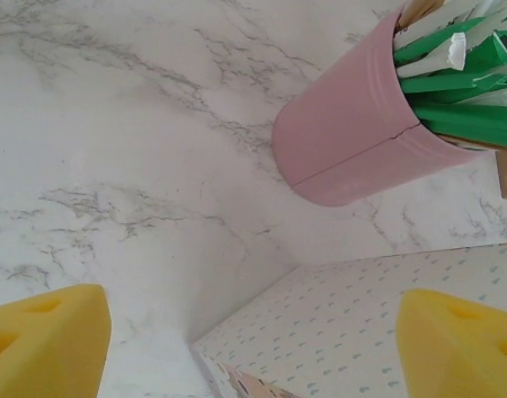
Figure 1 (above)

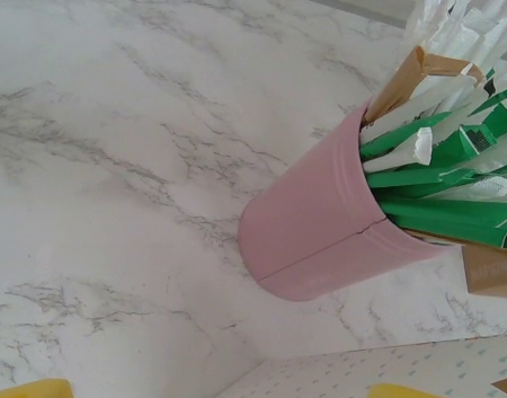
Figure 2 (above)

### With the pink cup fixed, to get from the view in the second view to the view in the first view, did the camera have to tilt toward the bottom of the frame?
yes

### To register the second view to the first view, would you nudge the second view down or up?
up

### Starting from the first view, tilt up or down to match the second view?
up

